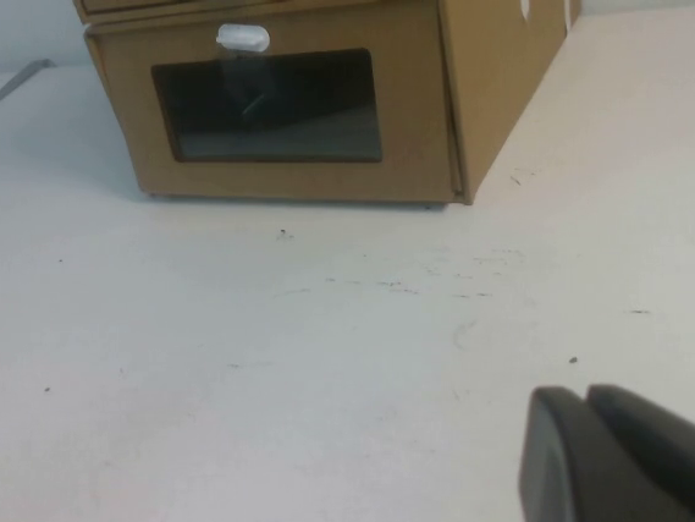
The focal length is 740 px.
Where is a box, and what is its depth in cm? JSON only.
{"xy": [365, 100], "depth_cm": 46.7}
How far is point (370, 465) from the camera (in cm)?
33.2
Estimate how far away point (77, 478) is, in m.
0.373
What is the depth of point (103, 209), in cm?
63.3
